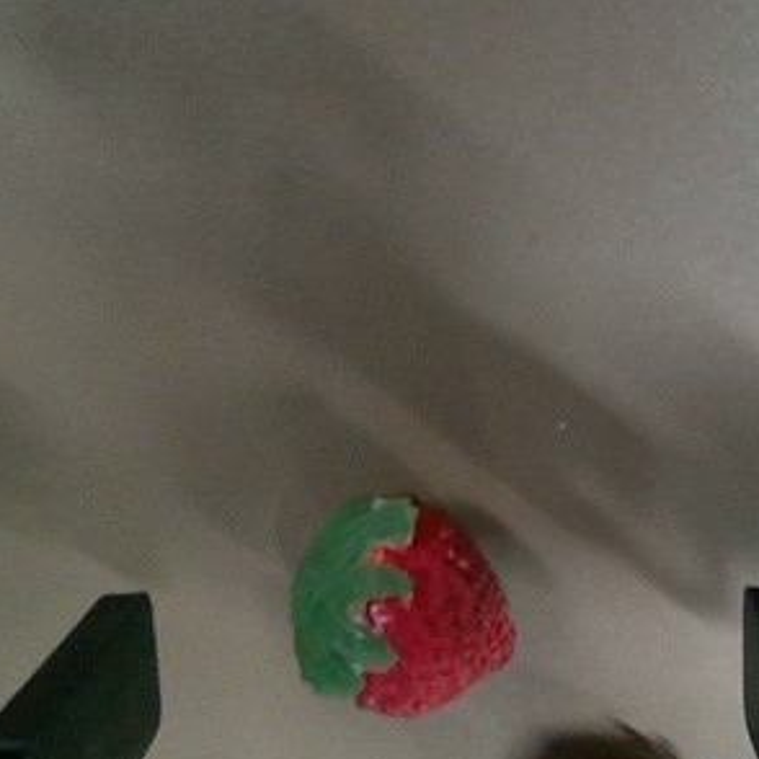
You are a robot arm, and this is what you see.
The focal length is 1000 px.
Prompt: Is the breadth of the strawberry near x=398, y=602 smaller than 2.9 in?
Response: yes

Prompt: From the camera, how far is the strawberry near x=398, y=602?
Response: 5.8 in

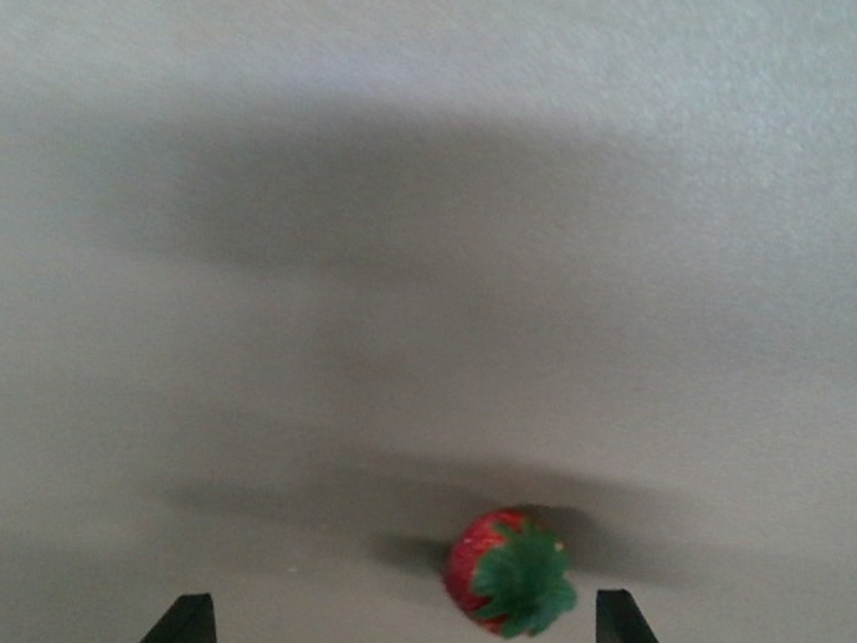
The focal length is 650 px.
Prompt: From the camera, how far is the strawberry?
Response: 6.2 in

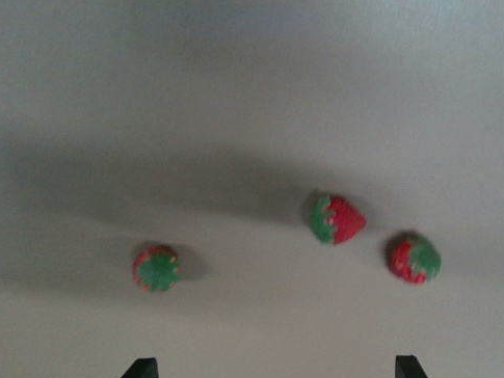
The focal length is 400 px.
Prompt: From the camera, how far is the strawberry near x=337, y=220?
Response: 10.0 in

